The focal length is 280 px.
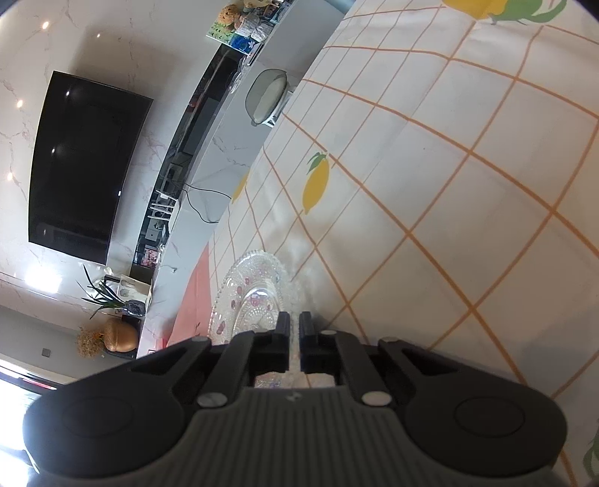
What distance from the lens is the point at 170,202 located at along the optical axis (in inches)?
63.15

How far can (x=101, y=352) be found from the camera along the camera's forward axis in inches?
78.82

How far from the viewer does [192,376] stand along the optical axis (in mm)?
69

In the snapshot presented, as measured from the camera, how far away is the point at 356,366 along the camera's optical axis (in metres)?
0.07

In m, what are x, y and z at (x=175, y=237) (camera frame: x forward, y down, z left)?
(1.559, -0.086, 0.707)

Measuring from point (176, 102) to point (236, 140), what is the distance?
453mm

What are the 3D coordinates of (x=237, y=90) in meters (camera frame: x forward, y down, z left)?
(1.176, -0.779, 0.277)

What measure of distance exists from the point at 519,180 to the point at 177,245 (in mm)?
1715

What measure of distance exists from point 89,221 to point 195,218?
751 mm

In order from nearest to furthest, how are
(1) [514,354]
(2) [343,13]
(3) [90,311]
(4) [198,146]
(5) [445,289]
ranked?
(1) [514,354]
(5) [445,289]
(2) [343,13]
(4) [198,146]
(3) [90,311]

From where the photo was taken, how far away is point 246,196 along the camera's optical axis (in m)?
0.31

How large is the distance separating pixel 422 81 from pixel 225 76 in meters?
1.57

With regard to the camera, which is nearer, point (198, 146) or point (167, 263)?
point (198, 146)

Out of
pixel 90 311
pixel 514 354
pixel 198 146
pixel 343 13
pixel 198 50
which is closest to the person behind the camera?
pixel 514 354

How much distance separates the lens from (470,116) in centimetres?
10.2

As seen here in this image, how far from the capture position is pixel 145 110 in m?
1.19

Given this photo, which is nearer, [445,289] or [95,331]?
[445,289]

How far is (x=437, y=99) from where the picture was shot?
4.73 inches

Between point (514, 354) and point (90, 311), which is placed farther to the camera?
point (90, 311)

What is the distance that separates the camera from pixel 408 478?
0.106 feet

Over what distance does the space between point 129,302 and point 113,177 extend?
988mm

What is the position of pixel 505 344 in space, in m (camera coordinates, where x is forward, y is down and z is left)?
(0.073, 0.032, -0.073)

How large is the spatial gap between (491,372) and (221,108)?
154.0 cm
